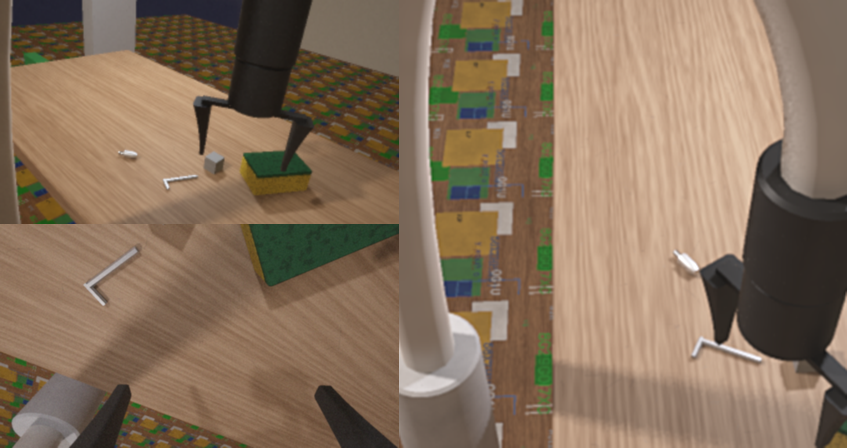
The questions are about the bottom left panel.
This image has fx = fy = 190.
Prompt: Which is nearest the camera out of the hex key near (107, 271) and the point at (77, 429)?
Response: the hex key near (107, 271)

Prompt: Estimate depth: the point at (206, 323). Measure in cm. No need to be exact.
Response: 18 centimetres

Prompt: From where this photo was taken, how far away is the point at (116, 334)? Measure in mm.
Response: 192 millimetres

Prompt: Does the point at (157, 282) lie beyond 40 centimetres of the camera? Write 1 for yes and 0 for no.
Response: 0

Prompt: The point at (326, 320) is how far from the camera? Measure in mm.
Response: 178 millimetres

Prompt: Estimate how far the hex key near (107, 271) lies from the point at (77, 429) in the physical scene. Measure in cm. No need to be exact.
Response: 23 centimetres

